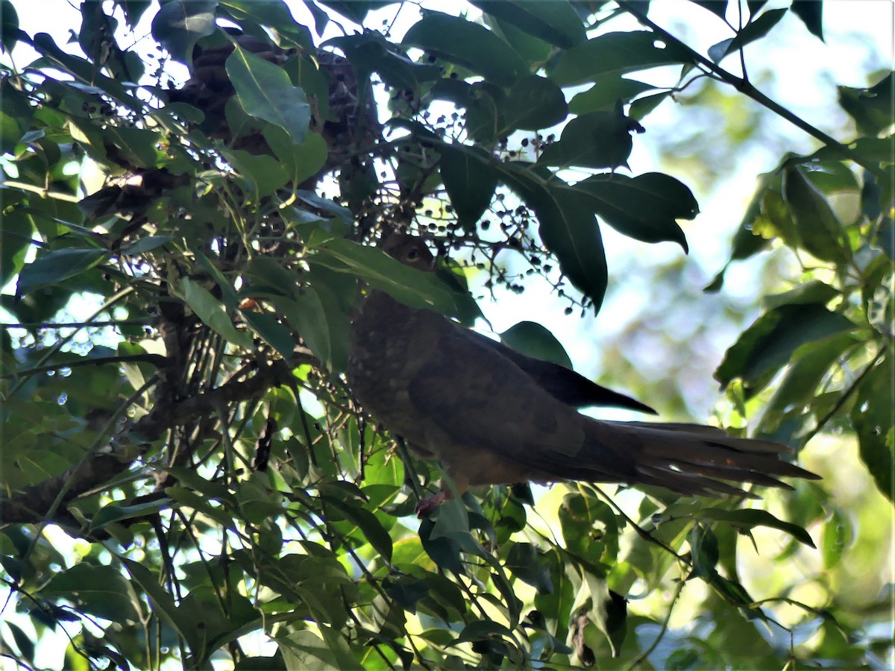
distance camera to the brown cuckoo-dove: 0.894 meters
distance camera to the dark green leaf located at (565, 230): 0.778 meters
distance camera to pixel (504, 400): 0.895 meters
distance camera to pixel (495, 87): 0.762 meters
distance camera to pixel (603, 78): 0.793 meters
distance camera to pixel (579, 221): 0.775 meters
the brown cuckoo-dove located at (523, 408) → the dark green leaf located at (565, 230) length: 0.166 meters
